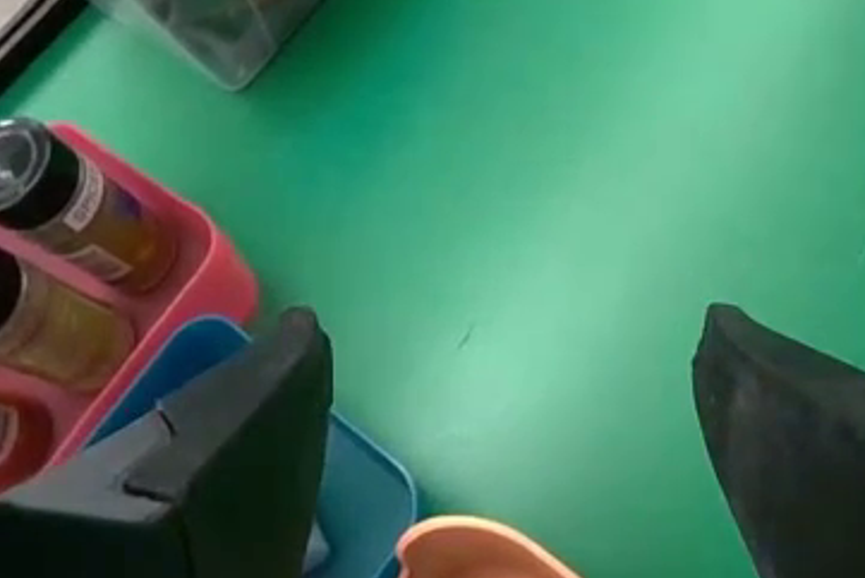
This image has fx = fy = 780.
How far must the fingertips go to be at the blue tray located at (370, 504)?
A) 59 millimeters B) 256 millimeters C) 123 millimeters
B
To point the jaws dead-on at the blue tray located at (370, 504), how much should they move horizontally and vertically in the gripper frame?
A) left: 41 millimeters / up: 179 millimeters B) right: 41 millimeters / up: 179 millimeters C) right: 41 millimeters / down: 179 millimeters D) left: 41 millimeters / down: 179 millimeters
D
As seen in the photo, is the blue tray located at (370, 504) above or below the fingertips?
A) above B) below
B
